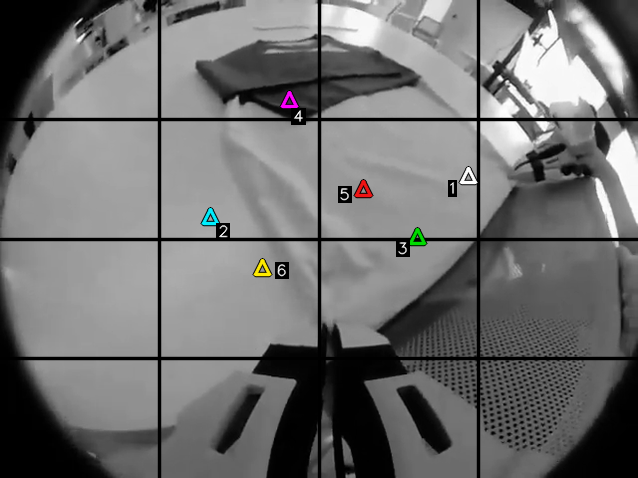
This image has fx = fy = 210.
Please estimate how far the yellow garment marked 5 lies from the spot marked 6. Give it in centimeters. 9.7 cm
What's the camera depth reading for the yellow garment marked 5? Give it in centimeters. 16.5 cm
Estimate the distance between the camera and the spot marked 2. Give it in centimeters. 13.4 cm
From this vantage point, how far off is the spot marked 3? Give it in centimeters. 16.1 cm
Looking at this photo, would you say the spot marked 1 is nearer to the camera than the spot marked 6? no
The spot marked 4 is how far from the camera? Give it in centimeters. 18.7 cm
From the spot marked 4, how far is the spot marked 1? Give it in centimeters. 22.5 cm
